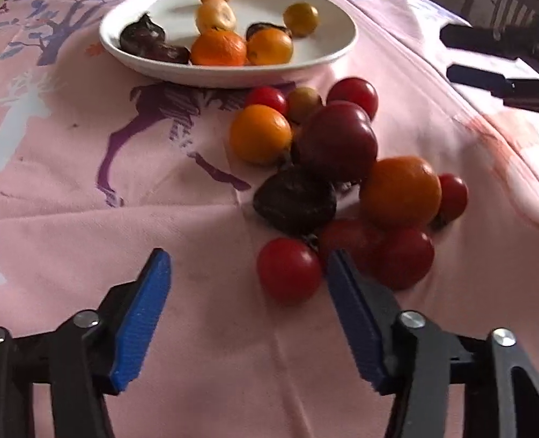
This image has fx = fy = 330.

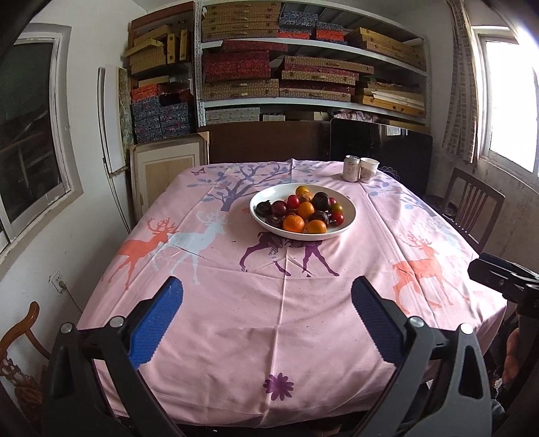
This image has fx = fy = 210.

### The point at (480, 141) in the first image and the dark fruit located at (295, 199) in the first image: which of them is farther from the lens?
point at (480, 141) in the first image

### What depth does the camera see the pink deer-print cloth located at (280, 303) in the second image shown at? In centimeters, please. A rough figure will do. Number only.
29

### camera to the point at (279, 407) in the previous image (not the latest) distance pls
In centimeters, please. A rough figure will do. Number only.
12

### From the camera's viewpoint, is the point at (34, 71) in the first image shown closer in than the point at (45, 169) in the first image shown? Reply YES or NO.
NO.

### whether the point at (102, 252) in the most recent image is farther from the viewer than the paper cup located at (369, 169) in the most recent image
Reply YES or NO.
YES.

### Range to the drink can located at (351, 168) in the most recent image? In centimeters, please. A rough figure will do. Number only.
69

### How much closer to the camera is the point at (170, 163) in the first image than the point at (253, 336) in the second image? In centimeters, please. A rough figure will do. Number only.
4

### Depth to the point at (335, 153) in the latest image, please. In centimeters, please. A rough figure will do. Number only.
135

